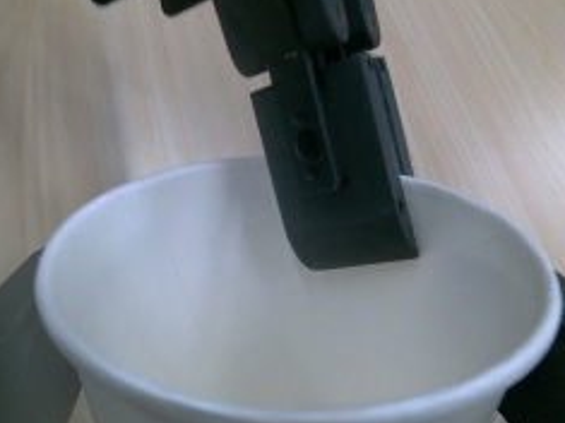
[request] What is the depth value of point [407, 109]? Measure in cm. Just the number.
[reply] 28.8
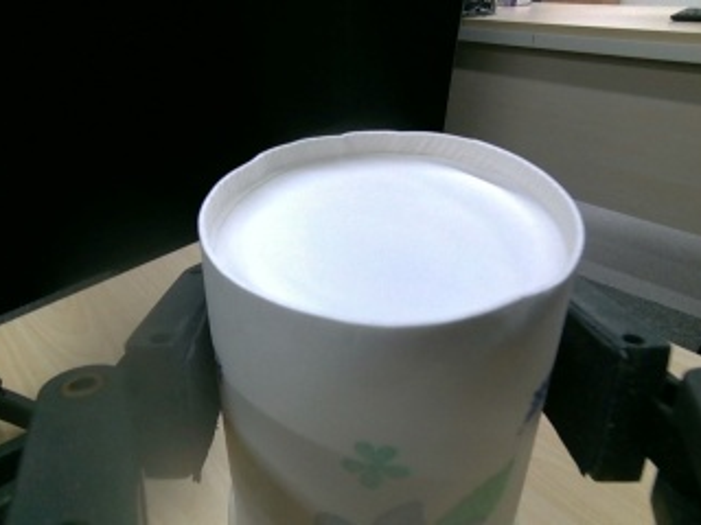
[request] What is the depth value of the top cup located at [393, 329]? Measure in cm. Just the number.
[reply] 5.5
